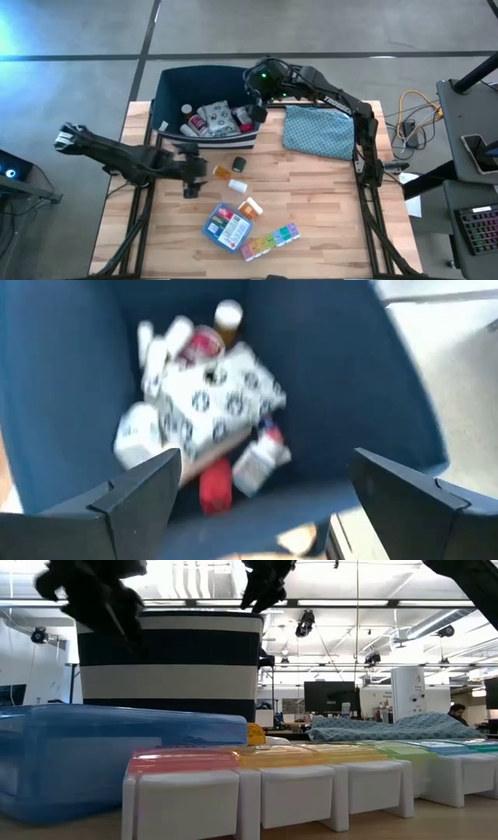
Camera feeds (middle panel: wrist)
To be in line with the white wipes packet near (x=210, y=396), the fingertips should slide 6.3 centimeters to the left.
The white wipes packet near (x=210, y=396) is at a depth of 34.8 centimeters.
